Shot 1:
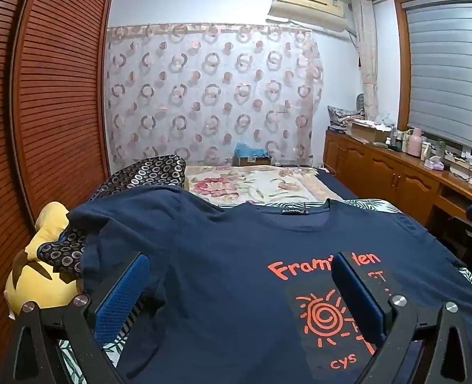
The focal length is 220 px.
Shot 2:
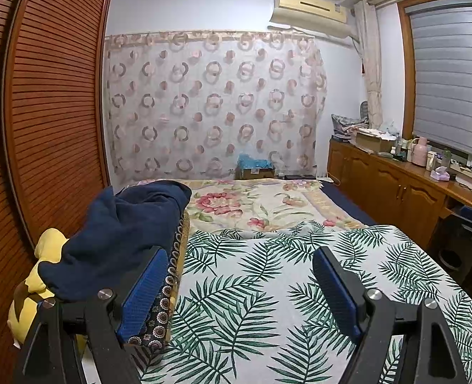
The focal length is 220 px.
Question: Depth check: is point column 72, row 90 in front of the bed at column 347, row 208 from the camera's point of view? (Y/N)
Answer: Y

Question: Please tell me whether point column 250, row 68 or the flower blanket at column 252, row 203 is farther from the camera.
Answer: Point column 250, row 68

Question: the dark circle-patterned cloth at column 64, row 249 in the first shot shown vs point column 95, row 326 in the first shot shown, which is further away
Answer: The dark circle-patterned cloth at column 64, row 249 in the first shot shown

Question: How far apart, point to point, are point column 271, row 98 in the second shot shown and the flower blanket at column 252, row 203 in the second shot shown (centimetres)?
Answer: 127.8 cm

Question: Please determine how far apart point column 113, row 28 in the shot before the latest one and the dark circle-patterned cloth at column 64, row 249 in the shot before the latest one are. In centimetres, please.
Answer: 237.5 cm

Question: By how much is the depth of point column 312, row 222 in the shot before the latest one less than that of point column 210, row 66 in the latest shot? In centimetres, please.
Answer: 141.0 cm

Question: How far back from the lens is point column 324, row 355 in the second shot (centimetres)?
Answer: 20.5 cm

